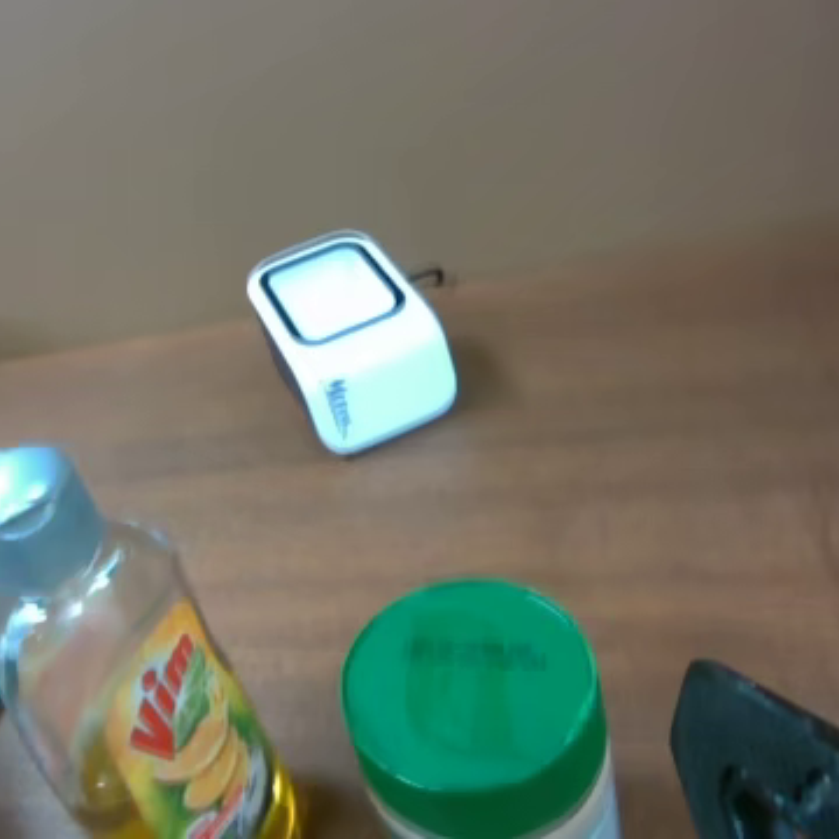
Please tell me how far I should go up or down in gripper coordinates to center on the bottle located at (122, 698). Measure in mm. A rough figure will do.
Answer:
Down: 72 mm
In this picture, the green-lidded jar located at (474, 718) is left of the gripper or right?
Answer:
Right
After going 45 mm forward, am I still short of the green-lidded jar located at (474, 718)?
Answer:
Yes
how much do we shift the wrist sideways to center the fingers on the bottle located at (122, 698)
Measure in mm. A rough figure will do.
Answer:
Left: 48 mm
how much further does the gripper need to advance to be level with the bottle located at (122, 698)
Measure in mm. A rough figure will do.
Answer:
About 72 mm
